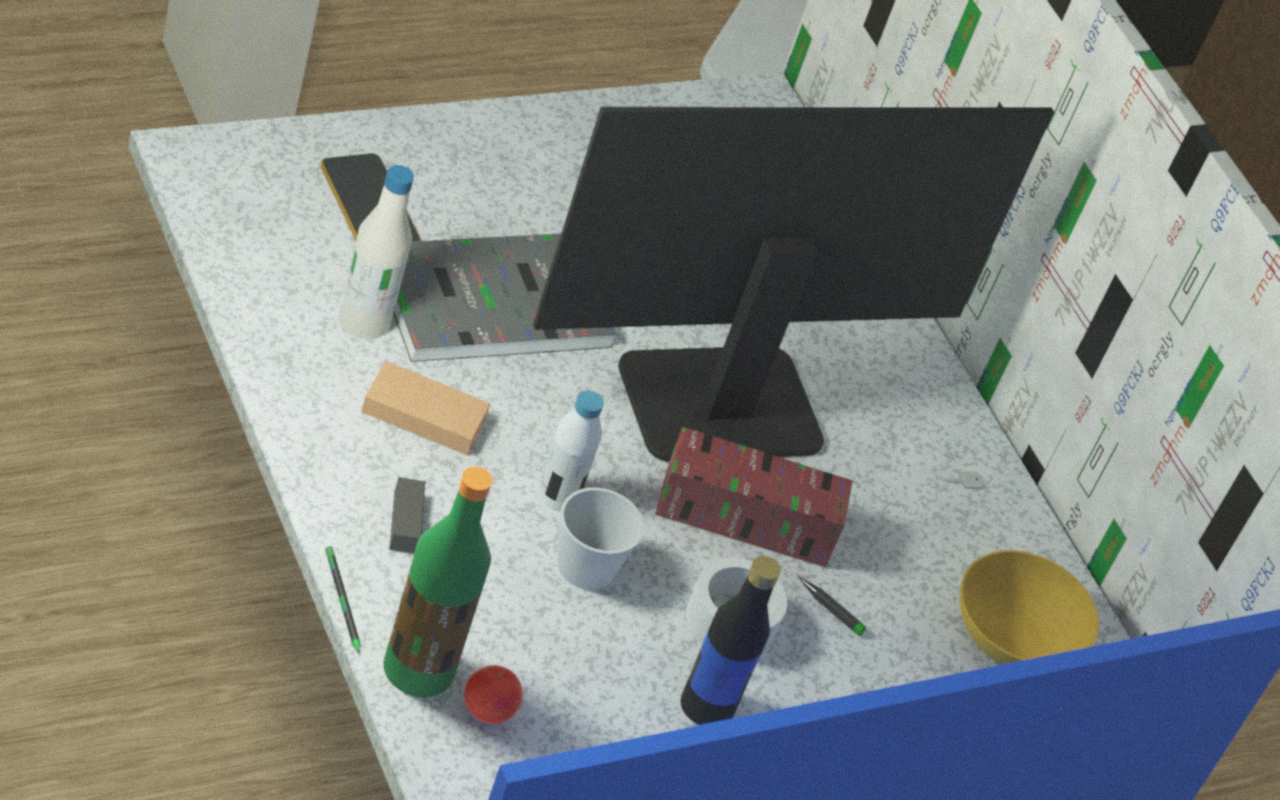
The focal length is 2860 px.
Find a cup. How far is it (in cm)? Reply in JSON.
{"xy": [596, 536], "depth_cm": 312.2}
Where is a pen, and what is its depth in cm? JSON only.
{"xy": [343, 597], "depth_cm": 298.8}
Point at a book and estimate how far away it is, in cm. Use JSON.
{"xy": [482, 300], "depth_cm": 332.1}
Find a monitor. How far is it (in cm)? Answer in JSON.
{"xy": [775, 244], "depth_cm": 312.1}
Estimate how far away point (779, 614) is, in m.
3.068
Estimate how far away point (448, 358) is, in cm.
327.5
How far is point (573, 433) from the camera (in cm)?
307.6
